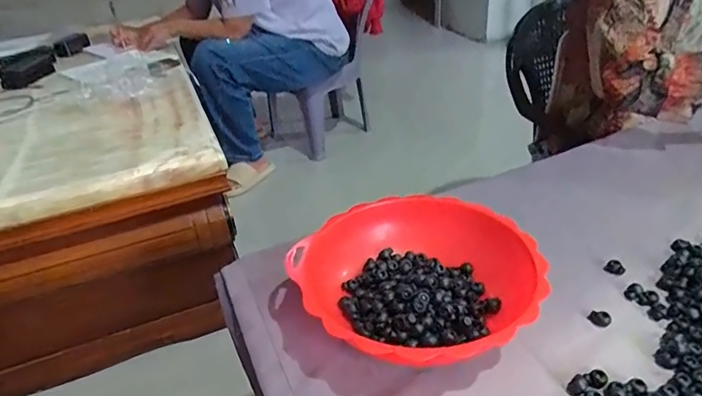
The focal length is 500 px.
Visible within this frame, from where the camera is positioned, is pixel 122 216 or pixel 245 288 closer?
pixel 245 288

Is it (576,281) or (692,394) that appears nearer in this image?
(692,394)

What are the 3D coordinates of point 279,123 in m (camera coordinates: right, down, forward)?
(-0.351, -0.369, 2.491)

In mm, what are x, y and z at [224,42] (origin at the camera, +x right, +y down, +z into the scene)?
(-437, -535, 1743)

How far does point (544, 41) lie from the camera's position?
114.2cm

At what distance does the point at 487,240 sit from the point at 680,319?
204 mm

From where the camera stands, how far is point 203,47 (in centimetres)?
171.8

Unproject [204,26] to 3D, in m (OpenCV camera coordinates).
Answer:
(-0.512, -0.599, 1.767)

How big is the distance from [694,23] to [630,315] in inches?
26.40

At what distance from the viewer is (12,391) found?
47.11 inches

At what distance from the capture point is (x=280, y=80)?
183.5cm

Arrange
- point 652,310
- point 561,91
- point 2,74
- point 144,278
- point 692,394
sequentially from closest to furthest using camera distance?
point 692,394, point 652,310, point 561,91, point 144,278, point 2,74

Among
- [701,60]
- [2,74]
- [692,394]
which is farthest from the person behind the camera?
[2,74]

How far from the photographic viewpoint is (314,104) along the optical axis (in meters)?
2.040

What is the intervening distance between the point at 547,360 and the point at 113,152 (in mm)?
982

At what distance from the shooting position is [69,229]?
1.027 m

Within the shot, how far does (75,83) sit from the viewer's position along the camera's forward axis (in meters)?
1.523

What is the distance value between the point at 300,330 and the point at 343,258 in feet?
0.302

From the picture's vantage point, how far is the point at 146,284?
1168 millimetres

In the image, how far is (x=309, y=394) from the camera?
47.3cm

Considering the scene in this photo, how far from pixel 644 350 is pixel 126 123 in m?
1.210

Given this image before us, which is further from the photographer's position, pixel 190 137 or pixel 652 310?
pixel 190 137

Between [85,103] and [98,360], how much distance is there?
682 mm
